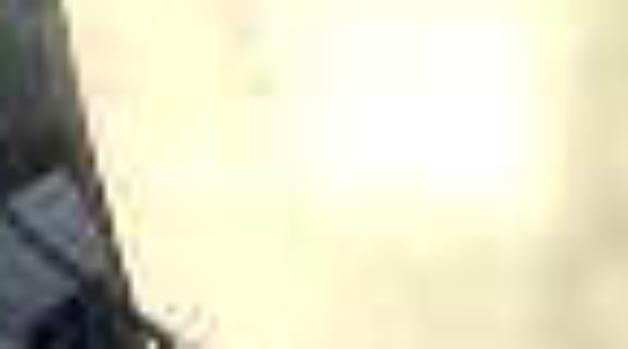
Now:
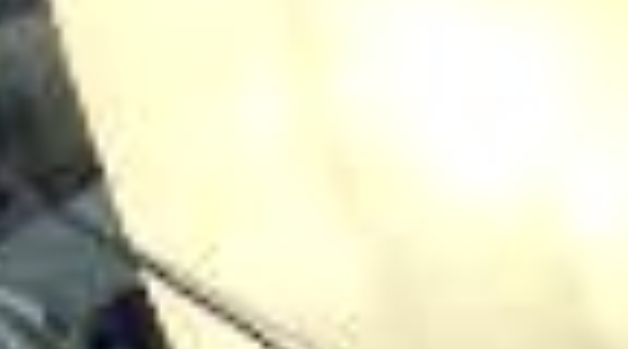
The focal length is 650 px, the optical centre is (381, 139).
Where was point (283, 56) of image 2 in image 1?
[400, 86]
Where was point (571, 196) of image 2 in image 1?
out of view
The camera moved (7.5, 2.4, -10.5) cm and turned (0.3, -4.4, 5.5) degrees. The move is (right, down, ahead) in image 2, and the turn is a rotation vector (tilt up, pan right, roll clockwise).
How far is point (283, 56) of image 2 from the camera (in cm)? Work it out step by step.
Same point in image 1: (400, 86)
Lens distortion: small
Corrected for the turn = (400, 86) rotated by (-0.3, 4.4, -5.5) degrees = (445, 85)
Shift in x = 445 - 283 = 162 px
Pixels from centre = 445 - 381 = 64 px
Depth = (focal length * move right - pixels from centre * move ahead) / shift = (650 * 7.5 - 64 * (-10.5)) / 162 = (4875 - (-672)) / 162 = 5547 / 162 = 34.2 cm
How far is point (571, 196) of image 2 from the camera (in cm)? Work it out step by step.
Same point in image 1: out of view, so can't triangulate
Depth ≈ 30.0 cm
